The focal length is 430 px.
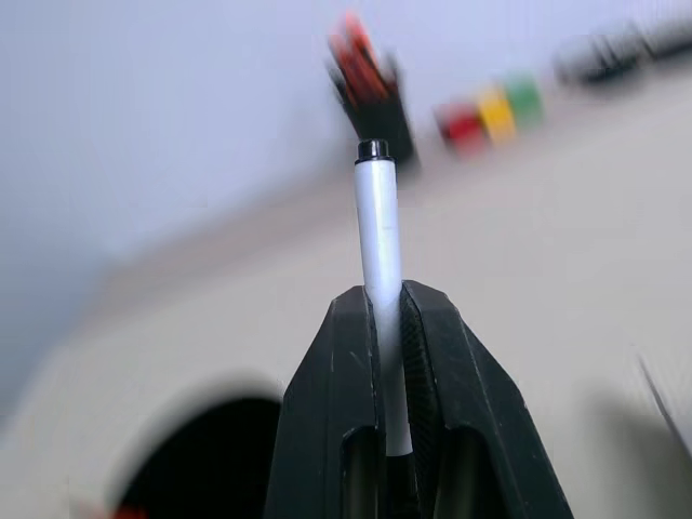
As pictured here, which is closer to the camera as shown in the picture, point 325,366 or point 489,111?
point 325,366

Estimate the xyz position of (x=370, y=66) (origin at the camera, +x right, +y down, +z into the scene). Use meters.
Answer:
(0.027, -0.227, 0.500)

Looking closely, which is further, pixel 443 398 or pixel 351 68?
pixel 351 68

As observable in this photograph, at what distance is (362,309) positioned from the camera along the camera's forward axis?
8.4cm

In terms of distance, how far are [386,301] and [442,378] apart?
3.1 cm

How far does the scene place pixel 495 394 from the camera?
0.07 metres

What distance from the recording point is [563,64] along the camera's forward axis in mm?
635

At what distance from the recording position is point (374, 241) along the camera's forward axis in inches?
3.83

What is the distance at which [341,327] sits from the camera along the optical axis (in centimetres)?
7.7

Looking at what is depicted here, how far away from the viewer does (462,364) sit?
6.7 cm

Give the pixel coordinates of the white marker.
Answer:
(377, 233)

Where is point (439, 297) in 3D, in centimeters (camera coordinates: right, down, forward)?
(1.8, 0.8, 8.5)

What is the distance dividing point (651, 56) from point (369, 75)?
358 millimetres

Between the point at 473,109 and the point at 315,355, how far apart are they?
1.808 feet

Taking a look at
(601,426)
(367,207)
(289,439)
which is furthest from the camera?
(601,426)

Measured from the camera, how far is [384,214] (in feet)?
0.32

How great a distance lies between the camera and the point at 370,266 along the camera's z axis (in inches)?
3.82

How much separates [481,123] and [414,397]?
54.6 cm
